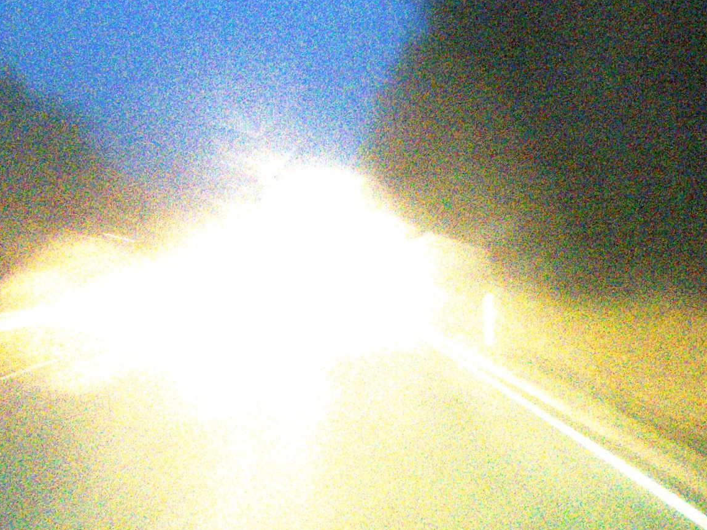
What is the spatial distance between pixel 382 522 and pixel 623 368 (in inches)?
348

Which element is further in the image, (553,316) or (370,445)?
(553,316)

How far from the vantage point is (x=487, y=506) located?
6574 millimetres

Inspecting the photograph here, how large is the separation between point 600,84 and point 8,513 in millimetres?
18799

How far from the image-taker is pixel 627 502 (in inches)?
268

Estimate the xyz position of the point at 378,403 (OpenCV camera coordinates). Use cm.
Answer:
(31, 159, 1188)

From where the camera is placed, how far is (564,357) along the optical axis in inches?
675

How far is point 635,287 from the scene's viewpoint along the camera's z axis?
19318 millimetres

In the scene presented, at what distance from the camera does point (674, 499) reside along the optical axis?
6.87m

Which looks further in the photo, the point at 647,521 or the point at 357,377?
the point at 357,377

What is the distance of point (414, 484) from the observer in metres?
7.31

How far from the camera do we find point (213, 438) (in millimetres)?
9088

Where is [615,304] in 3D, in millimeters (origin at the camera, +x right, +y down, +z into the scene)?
(4953, 715, 18601)

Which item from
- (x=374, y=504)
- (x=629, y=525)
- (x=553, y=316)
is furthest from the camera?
(x=553, y=316)

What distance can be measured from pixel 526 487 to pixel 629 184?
14.6m

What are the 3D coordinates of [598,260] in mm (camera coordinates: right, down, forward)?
(5696, -103, 22877)

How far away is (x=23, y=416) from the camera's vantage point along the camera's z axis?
33.8ft

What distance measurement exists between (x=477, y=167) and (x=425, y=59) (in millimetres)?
5077

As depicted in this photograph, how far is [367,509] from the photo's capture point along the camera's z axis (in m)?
6.64

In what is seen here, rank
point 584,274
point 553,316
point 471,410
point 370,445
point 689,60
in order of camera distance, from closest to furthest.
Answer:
point 370,445 → point 471,410 → point 689,60 → point 553,316 → point 584,274

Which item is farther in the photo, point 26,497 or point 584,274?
point 584,274

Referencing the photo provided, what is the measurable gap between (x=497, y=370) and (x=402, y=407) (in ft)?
16.6

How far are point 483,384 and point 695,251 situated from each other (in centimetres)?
641
